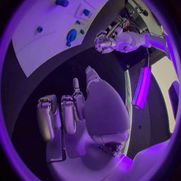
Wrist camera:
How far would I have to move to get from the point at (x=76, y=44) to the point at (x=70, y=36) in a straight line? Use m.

0.133

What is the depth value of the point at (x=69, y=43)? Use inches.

8.4

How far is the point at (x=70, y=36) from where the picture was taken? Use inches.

7.2

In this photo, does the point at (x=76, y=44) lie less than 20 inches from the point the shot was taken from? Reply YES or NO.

YES

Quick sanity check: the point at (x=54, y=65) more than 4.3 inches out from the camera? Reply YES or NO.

YES

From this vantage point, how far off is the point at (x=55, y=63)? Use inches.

10.6

